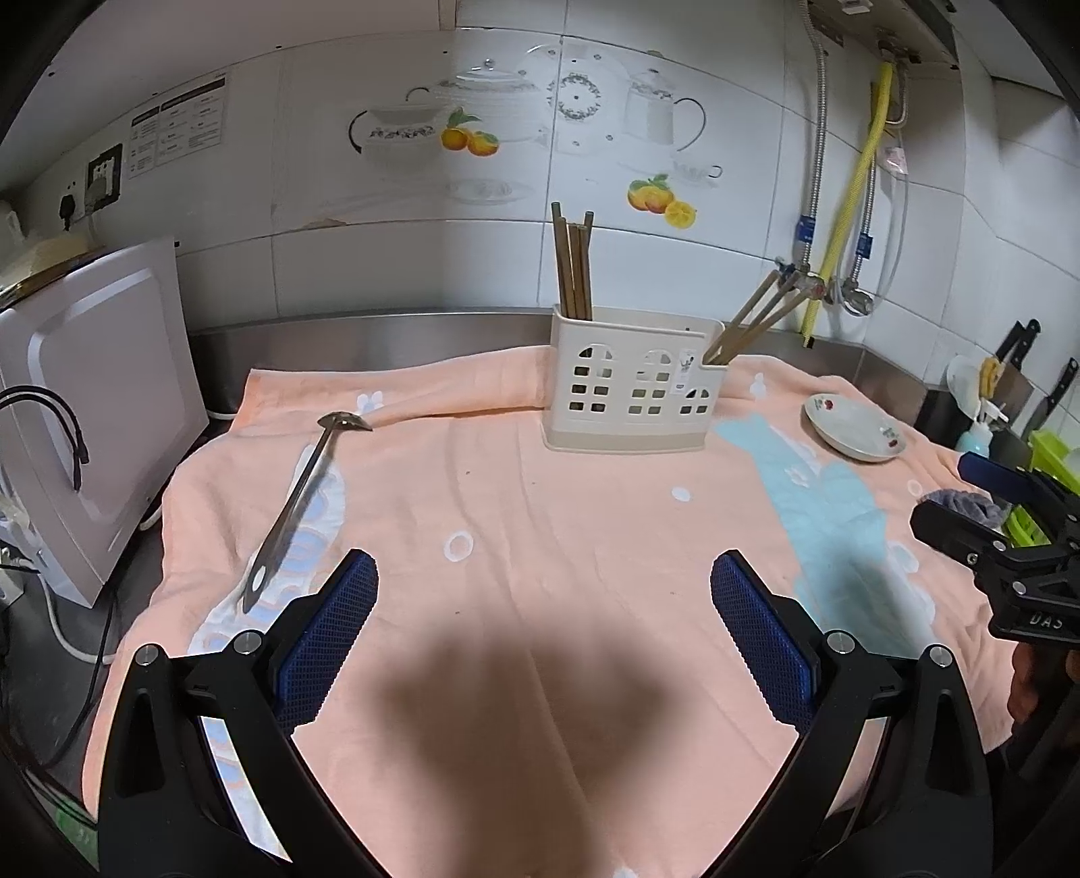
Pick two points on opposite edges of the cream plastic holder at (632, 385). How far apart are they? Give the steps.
Physical size ≈ 15.3 cm
Edges: (629, 452), (643, 311)
Apparent size = sqrt((643 - 629)^2 + (452 - 311)^2) = 142 px
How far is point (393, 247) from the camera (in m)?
0.418
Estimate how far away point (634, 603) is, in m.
0.278
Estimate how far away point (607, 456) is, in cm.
43.7
